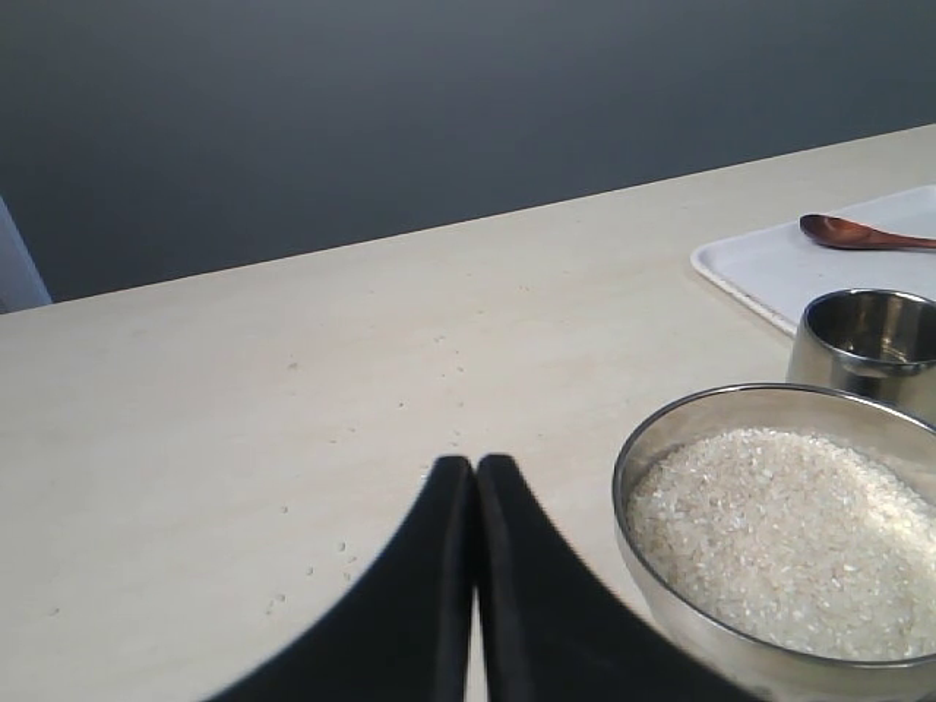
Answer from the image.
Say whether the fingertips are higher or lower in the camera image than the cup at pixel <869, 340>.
lower

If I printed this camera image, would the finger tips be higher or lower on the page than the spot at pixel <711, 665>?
higher

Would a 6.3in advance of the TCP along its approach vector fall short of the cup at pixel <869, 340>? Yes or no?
yes

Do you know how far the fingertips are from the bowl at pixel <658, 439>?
8in

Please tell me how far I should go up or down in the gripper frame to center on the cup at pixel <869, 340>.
3in down

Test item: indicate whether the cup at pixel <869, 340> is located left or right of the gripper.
right

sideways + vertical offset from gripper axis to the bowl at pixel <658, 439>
3in right, 3in down

